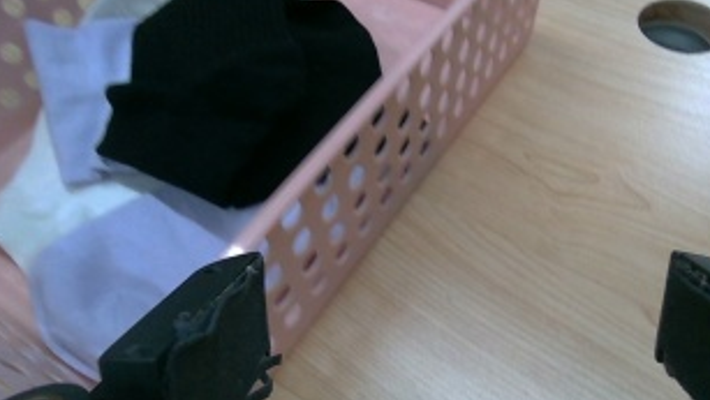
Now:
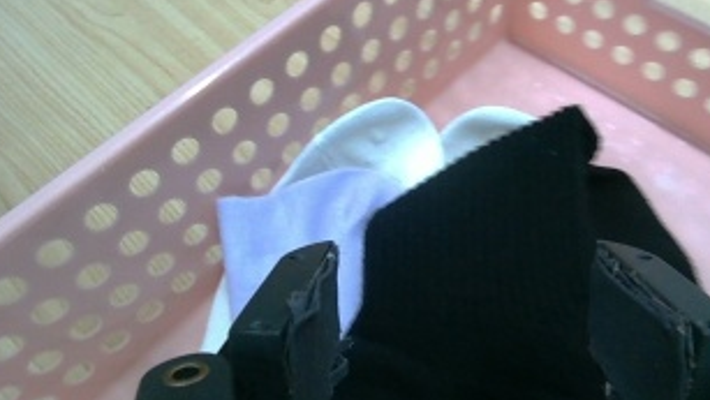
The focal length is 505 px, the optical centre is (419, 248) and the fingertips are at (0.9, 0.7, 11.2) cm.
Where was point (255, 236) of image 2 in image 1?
[62, 65]
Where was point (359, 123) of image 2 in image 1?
out of view
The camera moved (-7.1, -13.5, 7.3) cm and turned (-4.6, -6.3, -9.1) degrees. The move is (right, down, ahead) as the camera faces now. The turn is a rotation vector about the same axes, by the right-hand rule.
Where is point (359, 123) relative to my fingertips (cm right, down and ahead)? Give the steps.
In image 1: out of view, so can't triangulate
Depth ≈ 19.5 cm
Right of the camera = (x - centre x) * depth / focal length = (359 - 419) * 19.5 / 505 = -2.3 cm
Down from the camera = (y - centre y) * depth / focal length = (123 - 248) * 19.5 / 505 = -4.8 cm
Offset = (right, down, depth) - fingertips = (-2.3, -4.8, 19.5) - (0.9, 0.7, 11.2) = (-3.2, -5.5, 8.3) cm
Between the fingers? no
